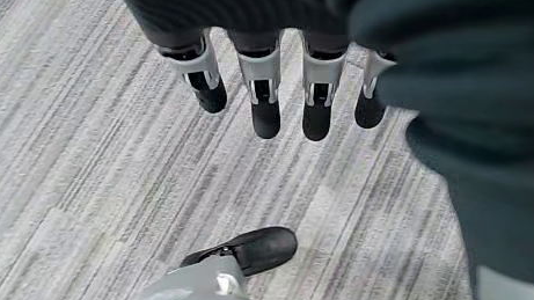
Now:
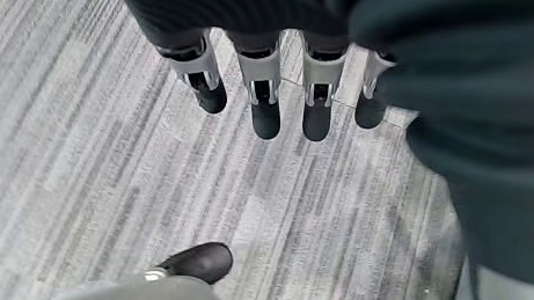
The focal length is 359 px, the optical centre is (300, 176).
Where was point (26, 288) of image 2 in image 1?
[108, 247]
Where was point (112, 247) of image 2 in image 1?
[188, 219]
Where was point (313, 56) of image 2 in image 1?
on the gripper
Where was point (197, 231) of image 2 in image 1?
[266, 214]
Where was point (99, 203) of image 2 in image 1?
[180, 176]
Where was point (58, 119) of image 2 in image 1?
[152, 94]
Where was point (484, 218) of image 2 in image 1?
on the gripper
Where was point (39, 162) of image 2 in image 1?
[132, 132]
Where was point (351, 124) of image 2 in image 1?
hidden
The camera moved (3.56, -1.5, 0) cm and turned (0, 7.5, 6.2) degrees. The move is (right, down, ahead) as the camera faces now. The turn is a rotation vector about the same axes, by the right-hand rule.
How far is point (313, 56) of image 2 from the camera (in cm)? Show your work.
In image 1: it moves with the camera, so can't triangulate
Depth ≈ 12.9 cm
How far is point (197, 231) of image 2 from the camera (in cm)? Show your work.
In image 1: (266, 214)
Lens distortion: small
Without the rotation = (266, 214) rotated by (0, -7.5, -6.2) degrees = (222, 221)
Disparity in x = 222 - 197 = 25 px
Pixels from centre = 222 - 300 = -78 px
Depth = (focal length · move right - pixels from centre · move ahead) / disparity = (359 · 3.56 - (-78) · 0) / 25 = (1278.04 - 0) / 25 = 1278.04 / 25 = 51.1 cm
